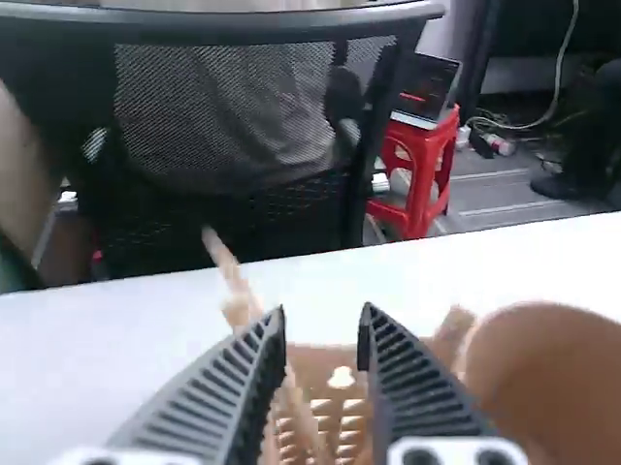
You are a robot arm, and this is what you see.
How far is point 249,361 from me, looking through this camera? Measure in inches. Estimated at 4.2 in.
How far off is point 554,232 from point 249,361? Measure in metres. 0.410 m
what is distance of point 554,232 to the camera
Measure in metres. Around 0.428 m.
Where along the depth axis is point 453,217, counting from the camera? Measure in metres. About 1.578 m from the camera.
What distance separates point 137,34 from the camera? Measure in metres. Point 137,34 sits about 0.404 m away.
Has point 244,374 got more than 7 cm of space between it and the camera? yes
